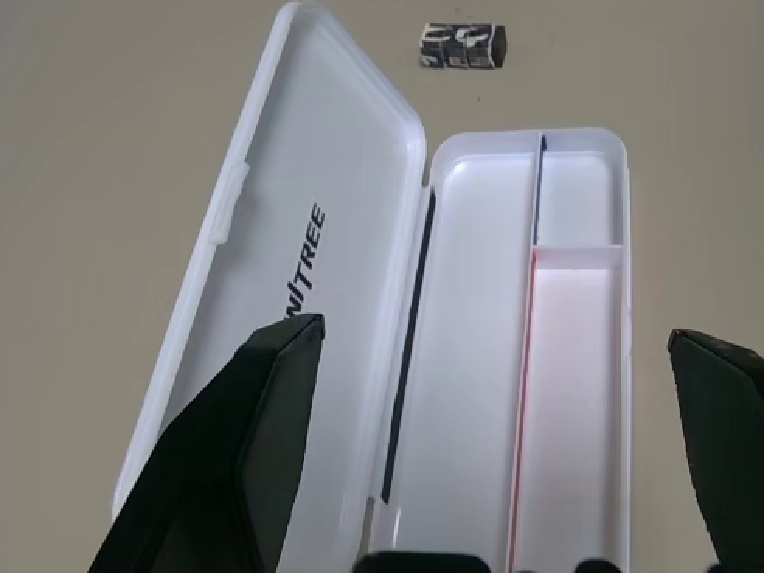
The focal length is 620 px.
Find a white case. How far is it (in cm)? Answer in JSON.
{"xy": [491, 430], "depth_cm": 23.0}
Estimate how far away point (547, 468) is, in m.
0.219
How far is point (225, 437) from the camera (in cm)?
8.4
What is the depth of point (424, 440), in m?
0.232
